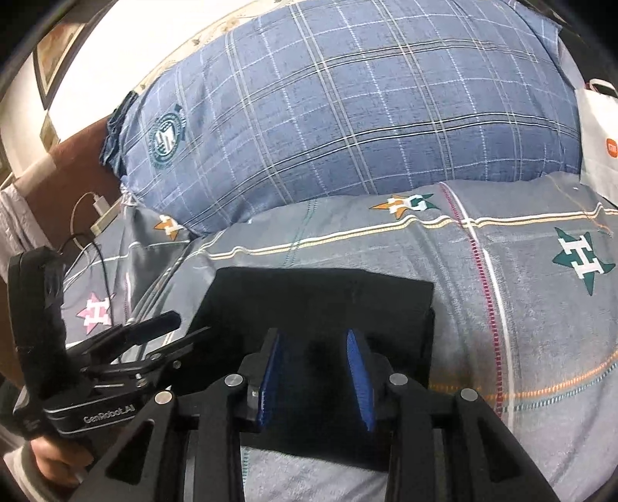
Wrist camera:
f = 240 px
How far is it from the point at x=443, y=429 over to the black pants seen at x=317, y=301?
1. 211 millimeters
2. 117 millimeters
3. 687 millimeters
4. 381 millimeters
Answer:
2
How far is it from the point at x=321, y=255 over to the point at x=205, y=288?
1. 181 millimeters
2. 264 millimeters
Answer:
1
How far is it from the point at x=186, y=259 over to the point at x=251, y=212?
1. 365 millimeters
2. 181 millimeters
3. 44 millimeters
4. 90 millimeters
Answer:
2
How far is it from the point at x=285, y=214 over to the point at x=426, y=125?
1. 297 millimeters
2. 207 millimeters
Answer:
1
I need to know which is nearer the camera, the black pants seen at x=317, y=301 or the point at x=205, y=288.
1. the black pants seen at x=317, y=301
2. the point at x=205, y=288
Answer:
1
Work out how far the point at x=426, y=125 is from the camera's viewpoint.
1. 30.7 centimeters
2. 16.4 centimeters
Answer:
1
